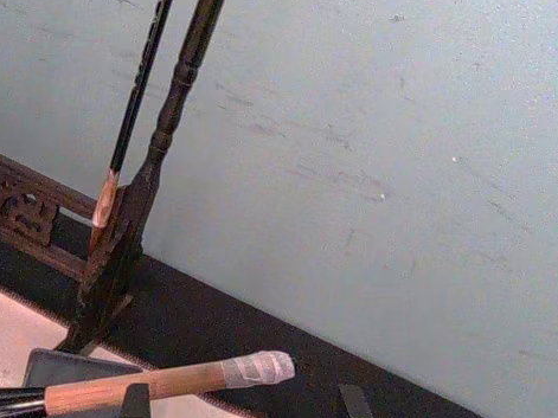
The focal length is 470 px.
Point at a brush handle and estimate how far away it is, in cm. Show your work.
Pixel: (263, 368)
Endpoints: (45, 399), (291, 364)
Size in the image = √((291 - 45)² + (399 - 364)²) = 248 px
Physical size ≈ 11.3 cm
Depth = focal length × physical size / size in the image = 470 × 11.3 / 248 = 21.4 cm
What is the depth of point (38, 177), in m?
0.315
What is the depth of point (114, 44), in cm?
43.3
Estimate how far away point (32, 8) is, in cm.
44.2
